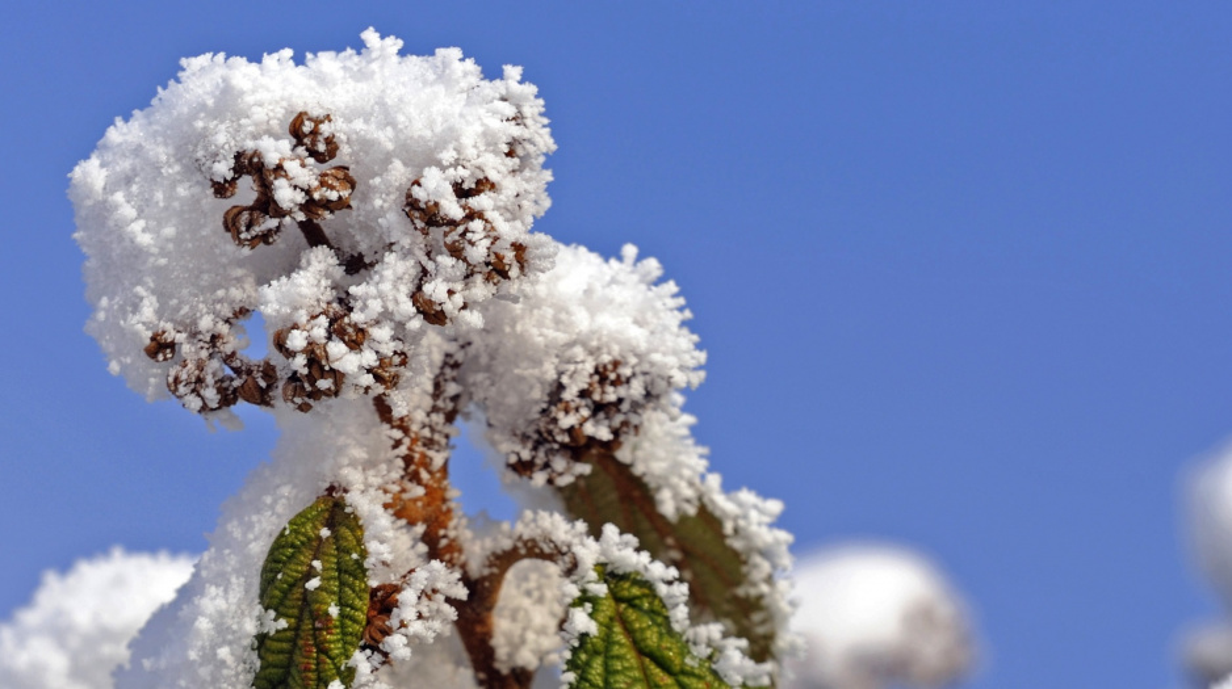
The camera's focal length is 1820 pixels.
How do the green leaf at (674, 546) and the white snow cap at (302, 187) compare, which is closer to the camera?
the white snow cap
How far is the dried flower cluster at (288, 187) from where the picture was taken?
approx. 23.7cm
The point at (405, 183) — depth?
approx. 24.4cm
What's the depth of the point at (321, 494) in this frame?
approx. 26.4cm
I'm wondering how far the green leaf at (674, 546) is from the point at (382, 193).
approx. 9.5cm
Using depth, how far is the white snow cap at (302, 187) from the point at (100, 179)?
approx. 3.3cm
How far away does the point at (382, 193) sit from the point where this was shot?
approx. 24.4cm
